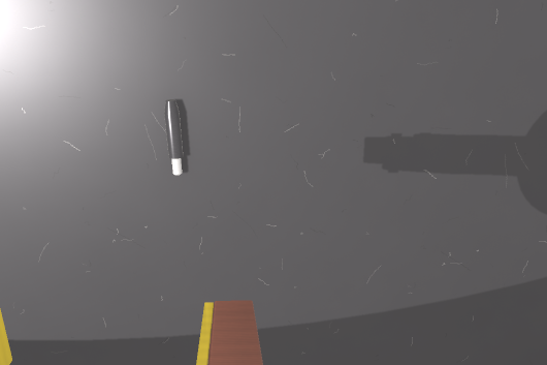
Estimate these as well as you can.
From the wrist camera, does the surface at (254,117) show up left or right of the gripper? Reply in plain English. With the gripper as reference, the surface at (254,117) sits to the right.
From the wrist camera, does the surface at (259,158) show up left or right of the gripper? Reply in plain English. With the gripper as reference, the surface at (259,158) sits to the right.
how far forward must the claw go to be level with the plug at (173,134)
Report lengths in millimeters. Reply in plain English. Ignoring sideways offset, the plug at (173,134) is ahead of the fingertips along the gripper's axis by 178 mm.
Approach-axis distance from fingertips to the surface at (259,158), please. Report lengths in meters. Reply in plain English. The along-axis distance from the fingertips to the surface at (259,158) works out to 0.187 m.
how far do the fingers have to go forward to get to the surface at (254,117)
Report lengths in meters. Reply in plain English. In the gripper's forward direction, the gap from the tips to the surface at (254,117) measures 0.187 m.
